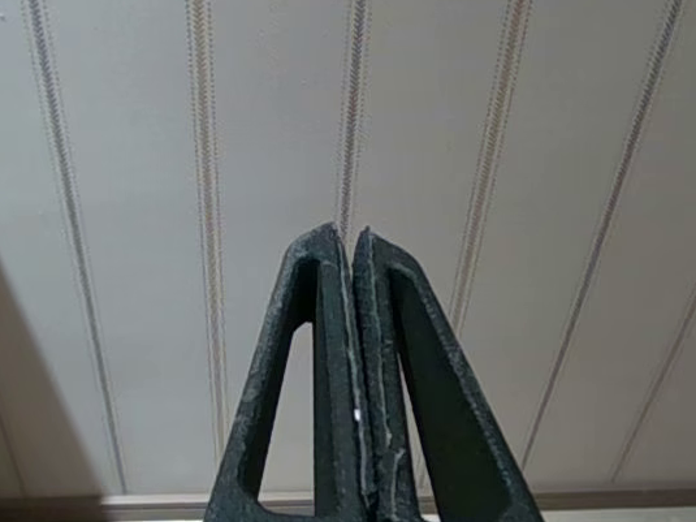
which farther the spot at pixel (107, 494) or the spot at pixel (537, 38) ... The spot at pixel (107, 494)
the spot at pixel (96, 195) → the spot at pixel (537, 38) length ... 36 cm
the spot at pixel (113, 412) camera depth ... 86 cm
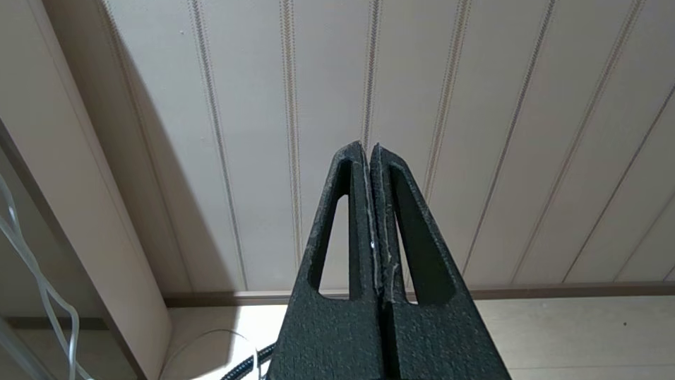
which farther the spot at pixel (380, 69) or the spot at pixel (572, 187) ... The spot at pixel (572, 187)
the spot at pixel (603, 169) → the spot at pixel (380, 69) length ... 42 cm
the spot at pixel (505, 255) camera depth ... 91 cm
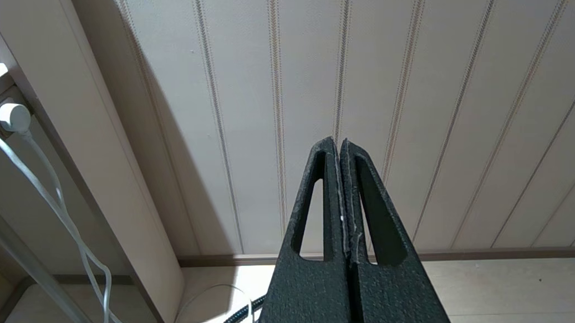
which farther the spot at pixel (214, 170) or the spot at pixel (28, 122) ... The spot at pixel (214, 170)
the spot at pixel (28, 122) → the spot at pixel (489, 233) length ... 98 cm
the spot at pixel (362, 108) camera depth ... 66 cm
